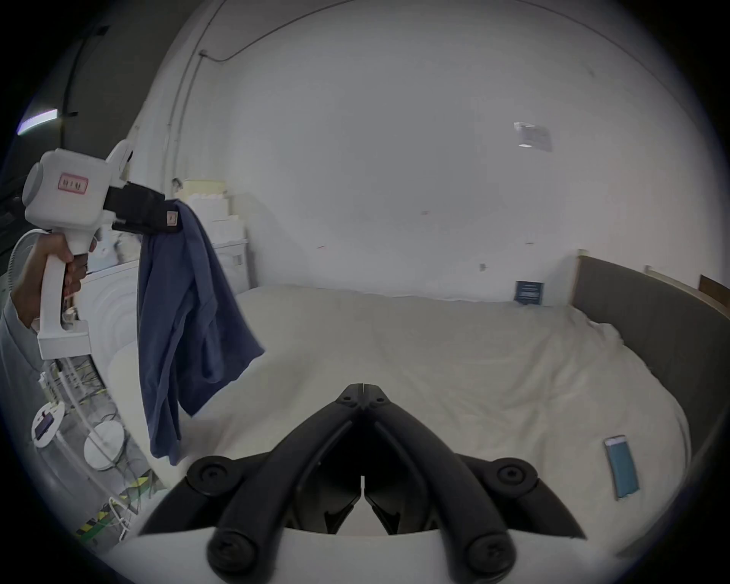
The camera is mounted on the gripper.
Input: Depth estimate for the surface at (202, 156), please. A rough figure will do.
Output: Roughly 1.5 metres.
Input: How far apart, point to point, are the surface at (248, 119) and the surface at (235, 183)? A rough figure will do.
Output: Somewhere around 0.6 metres.
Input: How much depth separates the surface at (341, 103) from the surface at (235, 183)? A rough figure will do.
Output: Depth difference is 0.4 metres.
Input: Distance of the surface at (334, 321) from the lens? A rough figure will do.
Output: It's roughly 0.8 metres from the lens.
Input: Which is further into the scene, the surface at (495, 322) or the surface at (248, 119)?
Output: The more distant is the surface at (248, 119).
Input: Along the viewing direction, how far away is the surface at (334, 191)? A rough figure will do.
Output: The depth is 1.2 metres.
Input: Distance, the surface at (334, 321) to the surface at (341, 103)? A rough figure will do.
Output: Around 1.4 metres.
